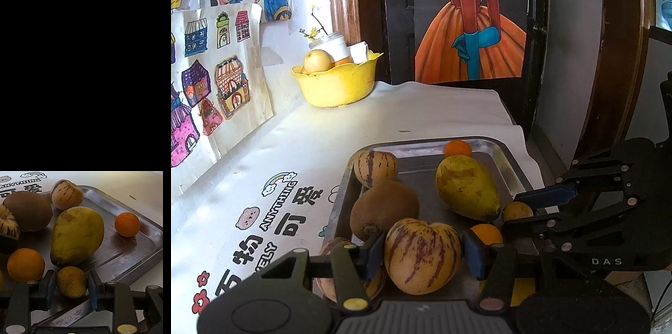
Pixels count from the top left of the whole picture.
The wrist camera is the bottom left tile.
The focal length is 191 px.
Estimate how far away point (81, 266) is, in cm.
19.4
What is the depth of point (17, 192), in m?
0.227
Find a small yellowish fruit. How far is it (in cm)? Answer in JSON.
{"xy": [71, 282], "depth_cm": 13.5}
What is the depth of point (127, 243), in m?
0.224
